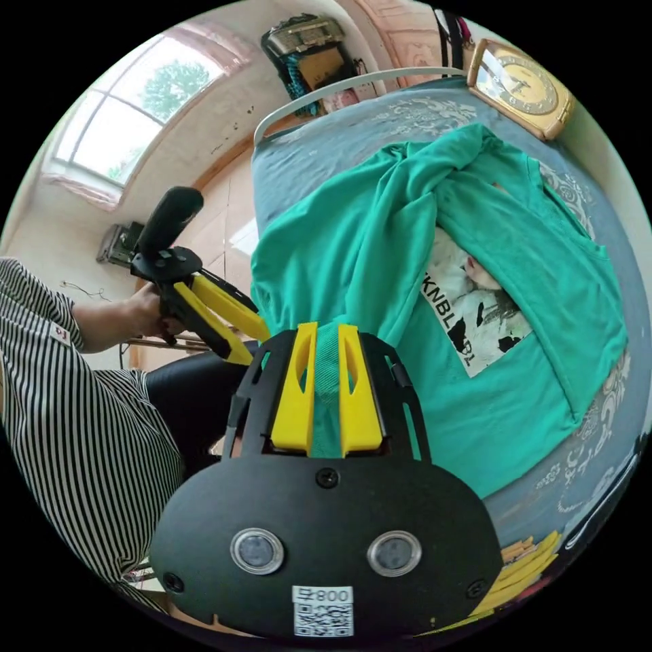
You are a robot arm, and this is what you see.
### Which is farther away in this picture, the point at (x=269, y=284) or the point at (x=204, y=241)?
point at (x=204, y=241)

### What's the camera's distance to the point at (x=229, y=213) in m? A rough figure will do. Just the number.
1.38

### how far behind the point at (x=404, y=291), depth-wise, is the point at (x=234, y=257) in m? A rough figure will do. Just the number.
0.98

